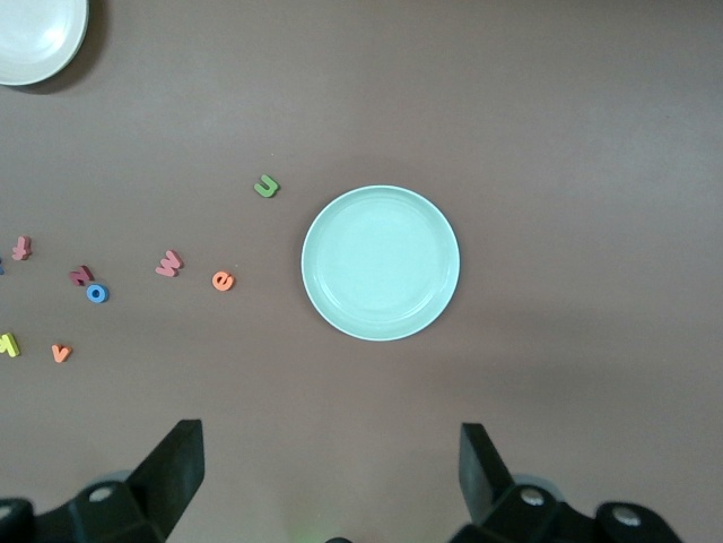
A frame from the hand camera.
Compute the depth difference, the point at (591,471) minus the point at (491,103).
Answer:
8.5 cm
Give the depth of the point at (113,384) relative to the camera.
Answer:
61.8 cm
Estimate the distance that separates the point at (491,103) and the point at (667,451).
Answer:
53.5 cm
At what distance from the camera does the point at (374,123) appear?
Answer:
54.0 cm
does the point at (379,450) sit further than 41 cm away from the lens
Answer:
Yep
